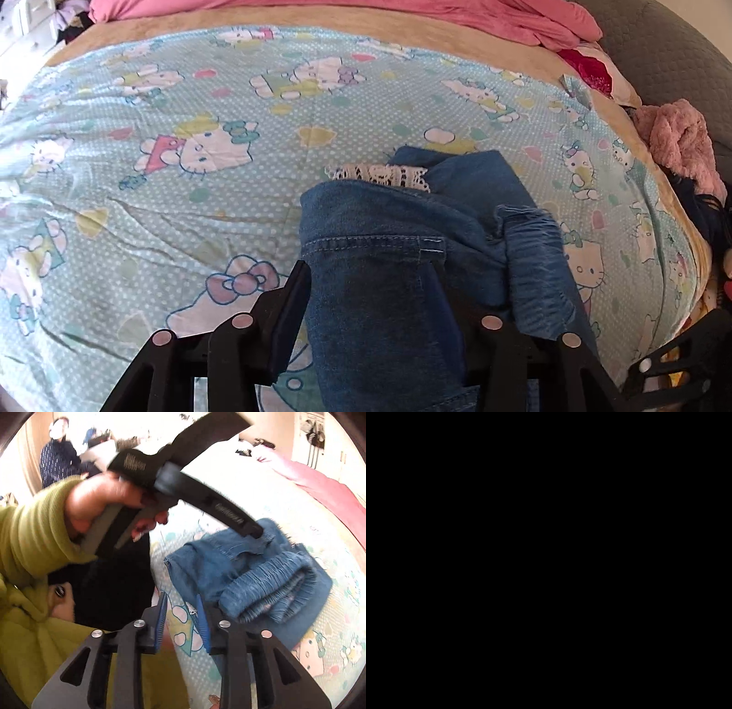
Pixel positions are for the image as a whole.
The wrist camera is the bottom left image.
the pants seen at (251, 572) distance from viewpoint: 124 mm.
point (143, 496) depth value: 95 mm.
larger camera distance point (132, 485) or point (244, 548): Point (244, 548).
